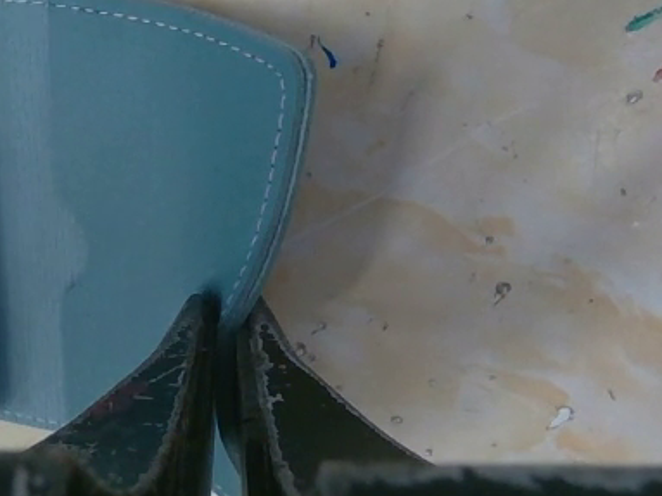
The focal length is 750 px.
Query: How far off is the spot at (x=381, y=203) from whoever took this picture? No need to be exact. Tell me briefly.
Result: Roughly 5 inches from the viewpoint.
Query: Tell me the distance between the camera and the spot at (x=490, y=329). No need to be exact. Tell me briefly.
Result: Approximately 6 inches.
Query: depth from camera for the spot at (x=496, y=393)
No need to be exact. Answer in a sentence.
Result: The spot at (x=496, y=393) sits about 6 inches away.
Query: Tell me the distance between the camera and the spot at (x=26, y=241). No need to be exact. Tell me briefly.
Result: Approximately 6 inches.
